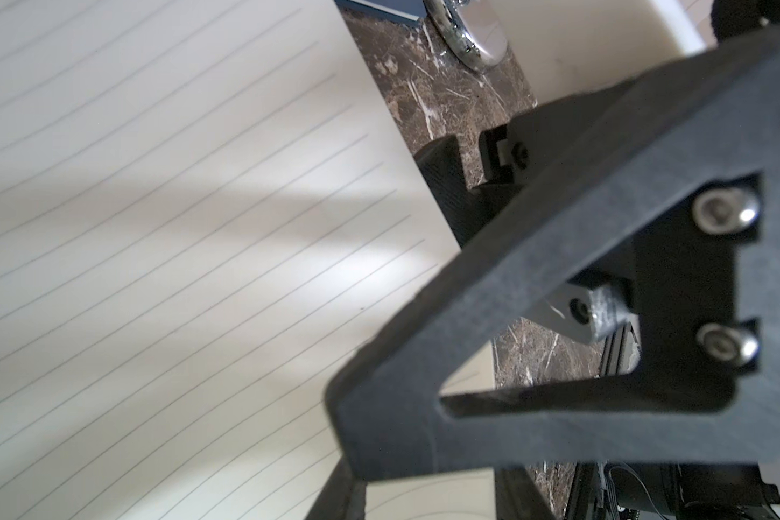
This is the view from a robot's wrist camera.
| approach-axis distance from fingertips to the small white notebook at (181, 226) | 6.5 centimeters. |
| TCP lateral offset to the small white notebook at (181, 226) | Left: 9.2 centimeters. |
